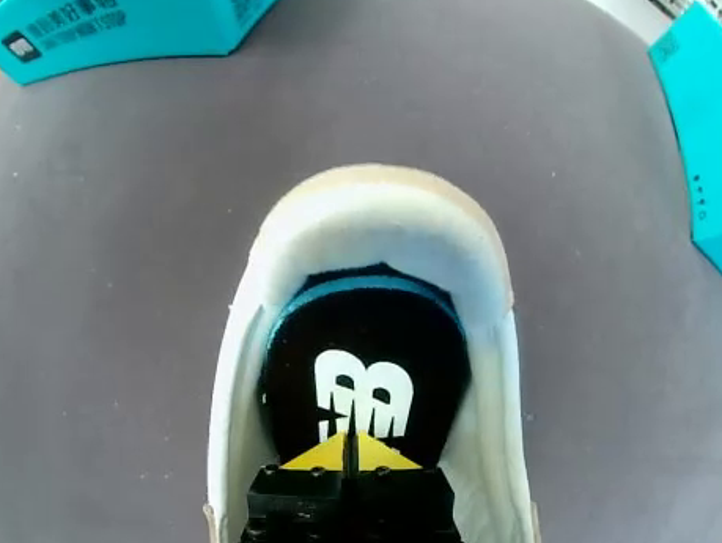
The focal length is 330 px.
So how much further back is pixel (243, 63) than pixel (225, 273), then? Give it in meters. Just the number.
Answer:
0.026
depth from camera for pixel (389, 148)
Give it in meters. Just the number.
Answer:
0.180
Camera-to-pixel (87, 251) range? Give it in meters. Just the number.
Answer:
0.163
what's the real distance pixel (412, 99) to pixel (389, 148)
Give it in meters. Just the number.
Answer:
0.043
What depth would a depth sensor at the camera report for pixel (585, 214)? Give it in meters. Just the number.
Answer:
0.180
